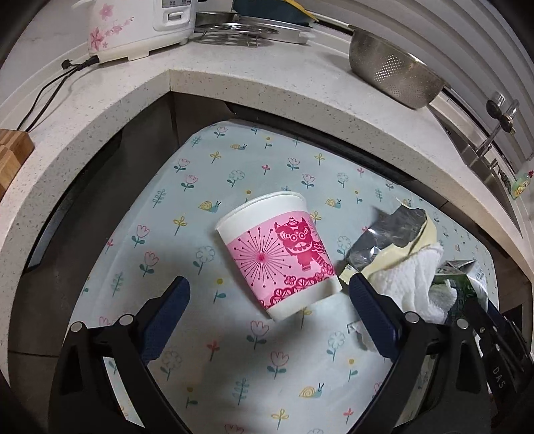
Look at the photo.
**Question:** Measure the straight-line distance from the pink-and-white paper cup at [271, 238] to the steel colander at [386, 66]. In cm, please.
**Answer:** 40.7 cm

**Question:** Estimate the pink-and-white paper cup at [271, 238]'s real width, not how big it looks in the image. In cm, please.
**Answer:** 6.2 cm

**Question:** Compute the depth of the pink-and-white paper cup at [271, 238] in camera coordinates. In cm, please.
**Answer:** 13.9 cm

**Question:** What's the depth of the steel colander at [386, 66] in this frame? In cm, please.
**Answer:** 27.1 cm

